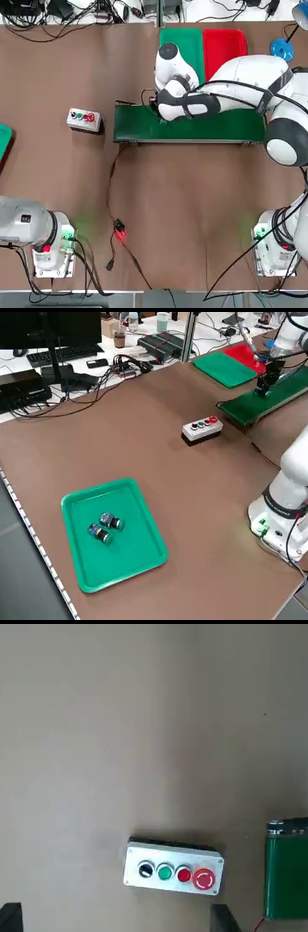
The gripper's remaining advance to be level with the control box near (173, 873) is 384 mm.
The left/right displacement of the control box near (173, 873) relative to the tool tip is 67 mm right.
